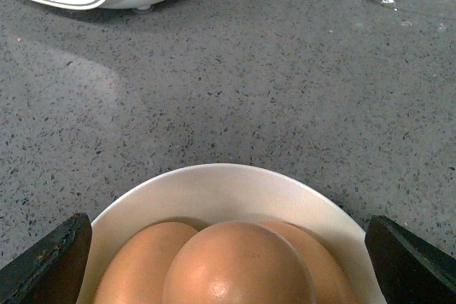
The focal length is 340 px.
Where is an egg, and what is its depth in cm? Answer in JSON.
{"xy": [238, 287], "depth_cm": 7.6}
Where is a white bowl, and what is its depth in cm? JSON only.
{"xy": [200, 195], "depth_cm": 13.9}
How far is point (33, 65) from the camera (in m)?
0.24
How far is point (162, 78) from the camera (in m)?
0.23
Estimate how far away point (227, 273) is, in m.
0.08
